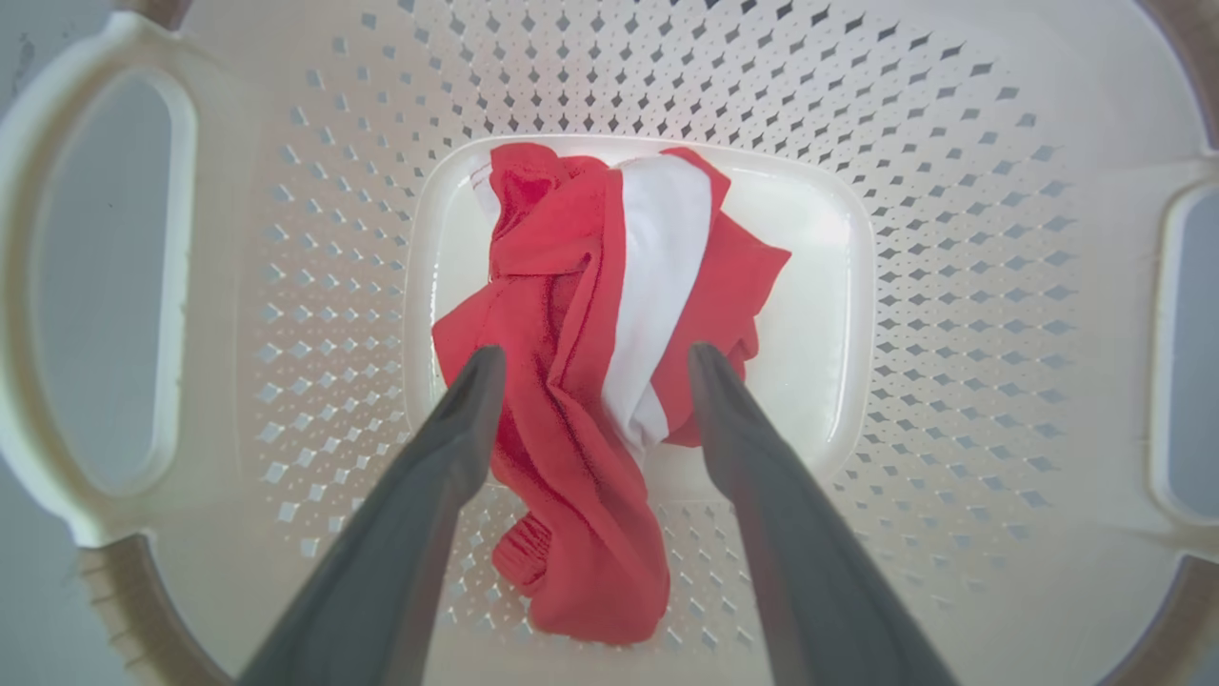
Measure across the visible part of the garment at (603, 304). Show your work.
Physical size: about 17.2 cm
Edges: (507, 580), (657, 154)
Size in the image = sqrt((657 - 507)^2 + (580 - 154)^2) = 452 px
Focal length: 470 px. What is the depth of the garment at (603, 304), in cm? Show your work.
Distance from the camera = focal length * physical size / size in the image = 470 * 17.2 / 452 = 17.9 cm
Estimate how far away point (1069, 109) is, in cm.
15.1
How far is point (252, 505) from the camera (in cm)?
14.0
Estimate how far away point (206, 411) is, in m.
0.134
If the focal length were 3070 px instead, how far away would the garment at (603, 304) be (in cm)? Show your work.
Distance from the camera = focal length * physical size / size in the image = 3070 * 17.2 / 452 = 116.8 cm
